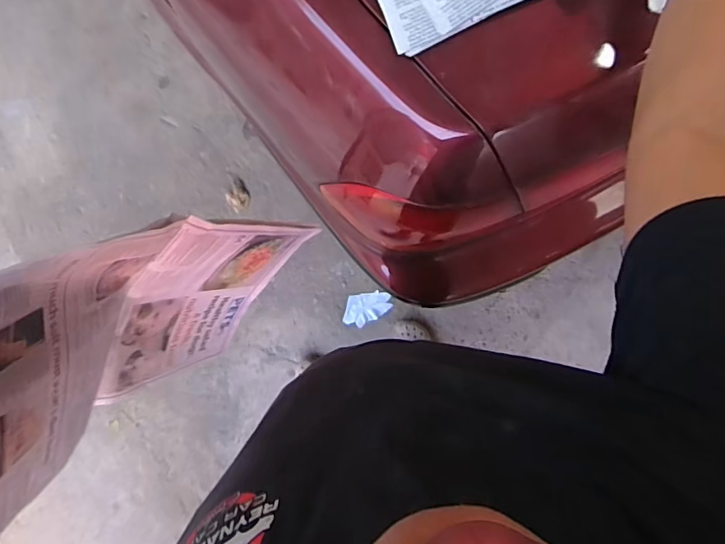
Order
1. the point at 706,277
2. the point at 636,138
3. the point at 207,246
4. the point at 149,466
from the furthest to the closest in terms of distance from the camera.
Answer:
the point at 149,466
the point at 207,246
the point at 636,138
the point at 706,277

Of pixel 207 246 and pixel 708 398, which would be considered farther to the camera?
pixel 207 246

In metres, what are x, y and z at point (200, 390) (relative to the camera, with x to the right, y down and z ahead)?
(-0.485, 0.355, 1.433)

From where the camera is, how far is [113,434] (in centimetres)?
145.6

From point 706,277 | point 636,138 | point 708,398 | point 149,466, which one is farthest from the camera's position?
point 149,466

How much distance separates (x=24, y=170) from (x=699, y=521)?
1913mm

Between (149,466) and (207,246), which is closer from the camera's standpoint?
(207,246)

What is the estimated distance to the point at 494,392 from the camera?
0.316 meters

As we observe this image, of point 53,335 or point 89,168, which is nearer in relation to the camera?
point 53,335

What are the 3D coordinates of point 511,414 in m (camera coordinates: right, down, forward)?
(0.088, 0.084, 0.282)

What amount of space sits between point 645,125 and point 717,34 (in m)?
0.059

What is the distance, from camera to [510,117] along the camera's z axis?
0.467 meters

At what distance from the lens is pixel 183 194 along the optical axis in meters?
1.529

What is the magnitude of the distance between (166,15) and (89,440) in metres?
1.247

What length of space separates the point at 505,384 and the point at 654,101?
0.207 m

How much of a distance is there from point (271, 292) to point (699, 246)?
4.224ft

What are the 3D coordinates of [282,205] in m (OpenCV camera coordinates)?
(-0.252, -0.211, 1.509)

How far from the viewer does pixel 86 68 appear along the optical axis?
1551mm

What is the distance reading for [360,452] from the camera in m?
0.292

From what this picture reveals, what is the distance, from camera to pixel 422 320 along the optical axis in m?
1.425

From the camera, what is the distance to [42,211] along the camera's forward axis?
1586mm

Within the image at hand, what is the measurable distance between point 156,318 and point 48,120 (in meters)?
1.300

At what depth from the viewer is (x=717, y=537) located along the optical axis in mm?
192
